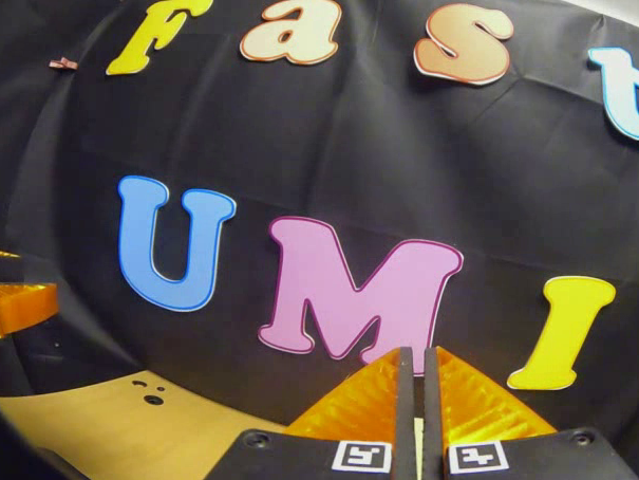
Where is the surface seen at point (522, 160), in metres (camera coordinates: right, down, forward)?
(0.357, -0.160, 0.507)

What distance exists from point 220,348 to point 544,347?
669 mm

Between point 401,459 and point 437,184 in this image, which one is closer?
point 401,459

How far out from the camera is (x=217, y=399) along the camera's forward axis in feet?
2.523

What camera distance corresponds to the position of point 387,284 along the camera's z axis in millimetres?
575

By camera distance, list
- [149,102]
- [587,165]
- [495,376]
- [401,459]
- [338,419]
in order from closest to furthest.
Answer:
[401,459] < [338,419] < [587,165] < [495,376] < [149,102]

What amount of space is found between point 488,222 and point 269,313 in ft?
1.474

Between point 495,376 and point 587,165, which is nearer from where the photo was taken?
point 587,165

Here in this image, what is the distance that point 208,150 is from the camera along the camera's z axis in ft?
2.110

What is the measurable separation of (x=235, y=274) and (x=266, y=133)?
0.308 m

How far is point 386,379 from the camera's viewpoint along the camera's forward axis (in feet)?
0.391

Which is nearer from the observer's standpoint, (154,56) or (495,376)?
(495,376)

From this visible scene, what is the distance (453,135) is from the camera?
54.4cm

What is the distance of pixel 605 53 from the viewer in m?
0.459

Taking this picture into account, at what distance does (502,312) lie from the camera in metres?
0.532

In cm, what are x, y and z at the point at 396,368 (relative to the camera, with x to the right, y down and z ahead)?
(2.8, 6.0, 12.7)

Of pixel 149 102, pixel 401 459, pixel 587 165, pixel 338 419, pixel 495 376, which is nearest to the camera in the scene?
pixel 401 459

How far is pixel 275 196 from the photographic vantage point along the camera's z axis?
2.025 feet

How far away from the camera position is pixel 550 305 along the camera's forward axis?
1.656 feet

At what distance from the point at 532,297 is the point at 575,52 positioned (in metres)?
0.641

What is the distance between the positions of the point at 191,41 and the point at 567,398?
1251mm

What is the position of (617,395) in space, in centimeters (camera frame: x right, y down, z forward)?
(63.4, 45.8, 47.6)

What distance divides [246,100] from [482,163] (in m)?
0.485
